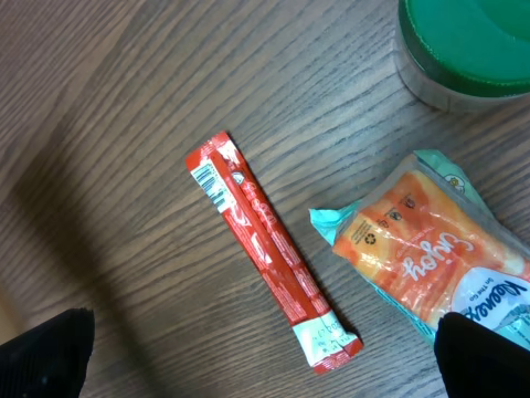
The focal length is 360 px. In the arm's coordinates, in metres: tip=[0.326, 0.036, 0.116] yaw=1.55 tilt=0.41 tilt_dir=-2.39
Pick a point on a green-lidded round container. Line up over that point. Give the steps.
Green-lidded round container: pixel (486, 49)
Going straight down, the gripper lands at: (323, 235)
Error right in the picture: about 0.055 m
Error up in the picture: about 0.076 m
Picture right, in the arm's axes = (cos(yaw), sin(yaw)) = (cos(1.55), sin(1.55)) = (0.021, 1.000)
Picture up, in the arm's axes = (-sin(yaw), cos(yaw)) = (-1.000, 0.021)
Move = error right * picture right + error up * picture up = 0.055 * (0.021, 1.000) + 0.076 * (-1.000, 0.021) = (-0.075, 0.057) m
Target = tip + move = (0.326, 0.036) + (-0.075, 0.057) = (0.251, 0.093) m
Length of the move = sqrt((-0.075)^2 + 0.057^2) = 0.094 m
Already lined up (within 0.02 m)? 0.094 >= 0.02, so no
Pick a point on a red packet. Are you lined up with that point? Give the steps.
Red packet: pixel (216, 164)
Going straight down, the gripper lands at: (323, 235)
Error right in the picture: about -0.068 m
Error up in the picture: about 0.037 m
Picture right, in the arm's axes = (cos(yaw), sin(yaw)) = (cos(1.55), sin(1.55)) = (0.021, 1.000)
Picture up, in the arm's axes = (-sin(yaw), cos(yaw)) = (-1.000, 0.021)
Move = error right * picture right + error up * picture up = -0.068 * (0.021, 1.000) + 0.037 * (-1.000, 0.021) = (-0.038, -0.067) m
Target = tip + move = (0.326, 0.036) + (-0.038, -0.067) = (0.288, -0.031) m
Length of the move = sqrt((-0.038)^2 + (-0.067)^2) = 0.077 m
Lined up (within 0.02 m)? 0.077 >= 0.02, so no
